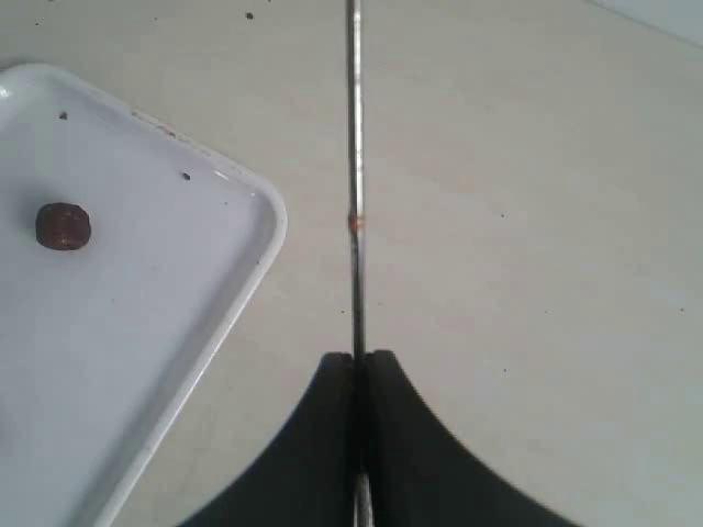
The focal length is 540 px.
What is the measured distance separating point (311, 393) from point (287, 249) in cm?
20.2

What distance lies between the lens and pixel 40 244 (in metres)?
0.29

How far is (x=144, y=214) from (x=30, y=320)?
77 millimetres

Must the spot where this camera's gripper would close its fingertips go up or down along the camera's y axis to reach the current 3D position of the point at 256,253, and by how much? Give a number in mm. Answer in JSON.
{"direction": "up", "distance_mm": 28}

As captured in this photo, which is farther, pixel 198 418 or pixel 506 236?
pixel 506 236

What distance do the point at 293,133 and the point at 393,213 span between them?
0.248 ft

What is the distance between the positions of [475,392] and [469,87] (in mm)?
179

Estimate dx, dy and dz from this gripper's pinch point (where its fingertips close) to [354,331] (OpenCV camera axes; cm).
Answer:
(0.1, 1.3, 16.3)

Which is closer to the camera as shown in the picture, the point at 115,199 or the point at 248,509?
the point at 248,509

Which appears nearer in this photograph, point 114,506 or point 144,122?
point 114,506

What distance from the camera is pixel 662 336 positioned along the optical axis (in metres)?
0.29

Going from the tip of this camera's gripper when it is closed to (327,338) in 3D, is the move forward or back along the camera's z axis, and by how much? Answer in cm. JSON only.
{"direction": "forward", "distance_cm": 16.2}

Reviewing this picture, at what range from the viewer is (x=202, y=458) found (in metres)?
0.26

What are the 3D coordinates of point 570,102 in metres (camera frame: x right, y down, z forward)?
(0.132, -0.084, 0.327)

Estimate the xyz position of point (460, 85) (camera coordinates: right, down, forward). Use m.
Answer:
(0.067, -0.095, 0.329)

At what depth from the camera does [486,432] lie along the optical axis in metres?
0.27

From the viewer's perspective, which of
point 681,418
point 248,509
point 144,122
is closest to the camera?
point 248,509

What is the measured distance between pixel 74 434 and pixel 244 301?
102 mm

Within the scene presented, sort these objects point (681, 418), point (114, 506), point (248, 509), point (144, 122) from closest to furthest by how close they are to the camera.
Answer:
point (248, 509)
point (114, 506)
point (681, 418)
point (144, 122)

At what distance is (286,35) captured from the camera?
33.6cm

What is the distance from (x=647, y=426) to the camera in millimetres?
273

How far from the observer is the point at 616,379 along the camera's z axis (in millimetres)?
280

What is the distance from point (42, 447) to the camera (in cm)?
26.2

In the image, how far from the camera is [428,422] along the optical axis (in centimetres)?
8.7

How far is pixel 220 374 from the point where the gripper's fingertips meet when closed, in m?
0.17

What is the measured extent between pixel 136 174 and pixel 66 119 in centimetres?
5.5

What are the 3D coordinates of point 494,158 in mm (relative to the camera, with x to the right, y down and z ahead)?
(84, -49, 315)
